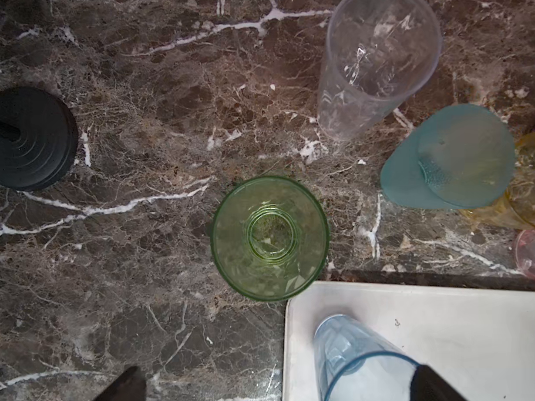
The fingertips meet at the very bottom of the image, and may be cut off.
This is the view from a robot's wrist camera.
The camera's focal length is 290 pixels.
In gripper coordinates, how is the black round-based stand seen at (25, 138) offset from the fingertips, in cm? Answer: 28.0 cm to the left, then 1.2 cm up, then 26.7 cm forward.
